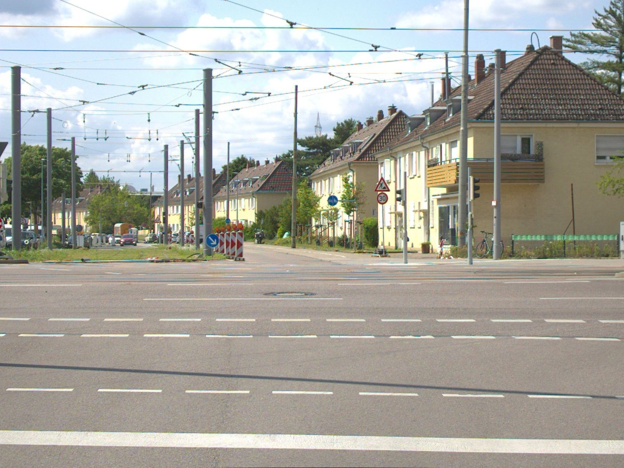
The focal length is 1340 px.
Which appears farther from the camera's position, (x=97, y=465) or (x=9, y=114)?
(x=9, y=114)

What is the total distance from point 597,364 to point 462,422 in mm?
3826

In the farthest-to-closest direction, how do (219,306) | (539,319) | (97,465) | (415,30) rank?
(415,30)
(219,306)
(539,319)
(97,465)

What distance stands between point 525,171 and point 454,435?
176 ft

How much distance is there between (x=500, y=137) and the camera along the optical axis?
6286 centimetres

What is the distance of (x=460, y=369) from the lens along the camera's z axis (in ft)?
42.2

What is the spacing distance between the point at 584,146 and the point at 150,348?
5168 centimetres

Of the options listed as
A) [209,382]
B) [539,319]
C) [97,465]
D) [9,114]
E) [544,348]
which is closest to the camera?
[97,465]

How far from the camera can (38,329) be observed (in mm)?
15851

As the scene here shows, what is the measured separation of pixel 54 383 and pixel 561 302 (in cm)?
1025

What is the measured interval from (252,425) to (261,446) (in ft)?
2.49

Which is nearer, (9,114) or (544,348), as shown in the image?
(544,348)

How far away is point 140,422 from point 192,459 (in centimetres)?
141

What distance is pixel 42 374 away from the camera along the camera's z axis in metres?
12.0

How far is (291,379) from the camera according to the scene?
39.2 feet

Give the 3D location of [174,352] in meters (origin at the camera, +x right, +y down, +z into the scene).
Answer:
(-1.41, 1.21, 13.75)

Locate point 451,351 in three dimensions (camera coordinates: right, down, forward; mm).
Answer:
(1480, 1241, 14145)

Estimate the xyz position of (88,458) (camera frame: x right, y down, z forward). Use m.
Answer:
(-1.37, 1.37, 8.21)

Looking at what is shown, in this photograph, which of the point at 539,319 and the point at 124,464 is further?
the point at 539,319

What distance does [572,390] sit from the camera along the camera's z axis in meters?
11.7

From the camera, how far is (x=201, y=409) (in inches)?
404

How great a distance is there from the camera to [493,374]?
1253 cm

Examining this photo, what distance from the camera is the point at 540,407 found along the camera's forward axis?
1064 centimetres
